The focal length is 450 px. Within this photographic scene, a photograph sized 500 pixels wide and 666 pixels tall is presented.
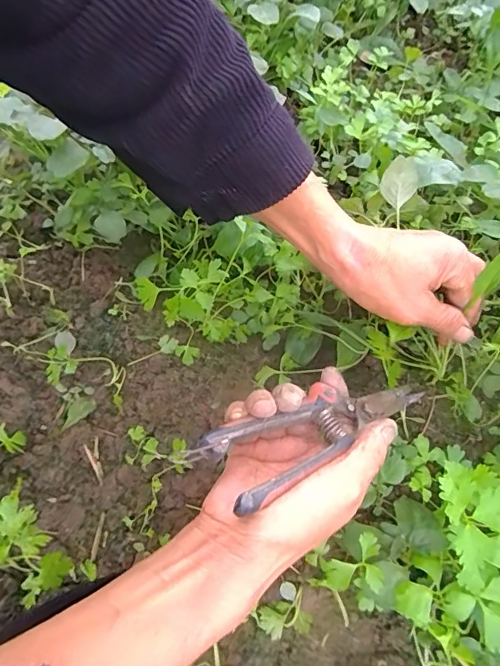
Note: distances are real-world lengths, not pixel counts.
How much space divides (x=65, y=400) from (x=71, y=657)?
0.215 meters

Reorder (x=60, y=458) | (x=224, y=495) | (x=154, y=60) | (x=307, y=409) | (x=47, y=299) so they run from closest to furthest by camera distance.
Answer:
(x=154, y=60), (x=224, y=495), (x=307, y=409), (x=60, y=458), (x=47, y=299)

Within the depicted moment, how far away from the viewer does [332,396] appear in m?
0.306

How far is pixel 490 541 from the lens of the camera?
0.811 feet

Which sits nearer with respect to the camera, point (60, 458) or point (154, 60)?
point (154, 60)

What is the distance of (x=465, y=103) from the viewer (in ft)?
1.523

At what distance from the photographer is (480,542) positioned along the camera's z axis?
24.8 centimetres

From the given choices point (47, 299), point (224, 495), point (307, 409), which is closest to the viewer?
point (224, 495)

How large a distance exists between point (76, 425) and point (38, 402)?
4.2cm

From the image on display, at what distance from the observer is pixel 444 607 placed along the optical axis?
0.876 ft

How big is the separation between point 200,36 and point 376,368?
276 mm

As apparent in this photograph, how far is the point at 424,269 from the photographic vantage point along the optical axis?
0.292 metres

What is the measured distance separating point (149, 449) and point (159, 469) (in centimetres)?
4.1

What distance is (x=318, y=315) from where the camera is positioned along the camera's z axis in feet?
1.281

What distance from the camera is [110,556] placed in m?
0.339

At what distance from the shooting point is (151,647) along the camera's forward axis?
224 mm

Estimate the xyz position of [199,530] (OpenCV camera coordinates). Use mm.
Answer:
(-28, 109, 257)

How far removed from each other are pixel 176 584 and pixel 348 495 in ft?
0.326

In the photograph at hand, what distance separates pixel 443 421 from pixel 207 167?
0.266 m

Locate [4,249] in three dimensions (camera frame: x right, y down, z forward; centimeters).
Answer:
(-24.4, -8.4, 46.2)

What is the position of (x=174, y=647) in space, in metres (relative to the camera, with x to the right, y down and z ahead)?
(-0.036, 0.151, 0.225)

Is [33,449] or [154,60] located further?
[33,449]

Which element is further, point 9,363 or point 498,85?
point 498,85
